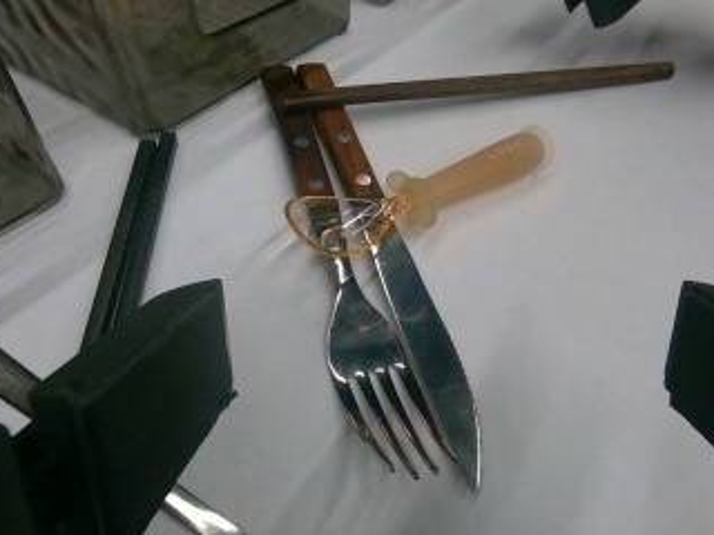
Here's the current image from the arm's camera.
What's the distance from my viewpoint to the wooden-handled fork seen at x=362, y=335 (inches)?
6.1 inches

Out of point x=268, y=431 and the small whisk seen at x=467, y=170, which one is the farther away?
the small whisk seen at x=467, y=170

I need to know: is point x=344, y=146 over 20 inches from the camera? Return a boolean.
false

